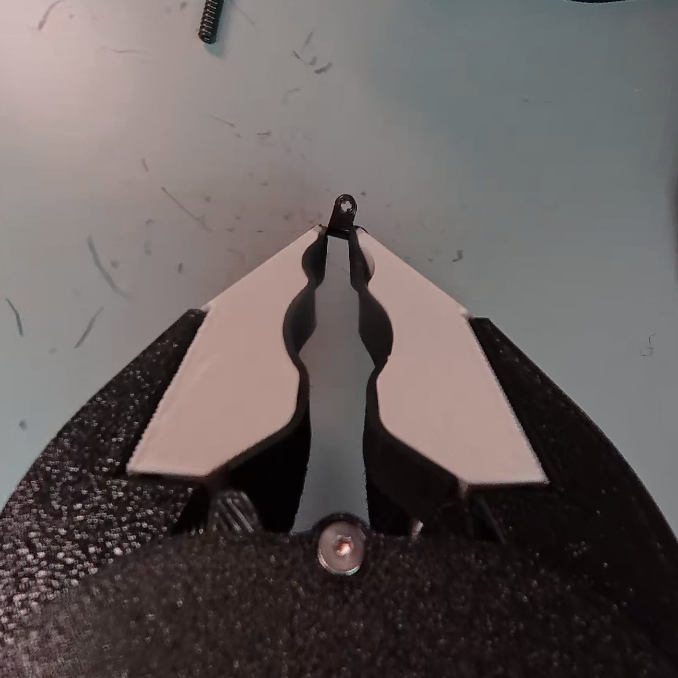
1. Checking: how far is the surface at x=126, y=200 from my camera right now in millimeters?
157 mm
2. Checking: how far is the surface at x=250, y=67 from my camera right now in millimeters?
167 mm
3. Checking: how far is the surface at x=117, y=279 from my camera right now in millimeters?
156 mm
4. Checking: how far is the surface at x=426, y=423 from my camera right now in millimeters?
75 mm
5. Checking: how far is the surface at x=448, y=45 from my camera right now in millimeters?
183 mm
6. Checking: how far is the surface at x=610, y=504 from my camera right now in millimeters?
65 mm
7. what is distance of the surface at x=475, y=244 to the camera
In millimeters, please.
181 mm
8. Give me the direct distance from the surface at x=448, y=45 to the surface at x=610, y=504. In millimeters, please.
204 mm
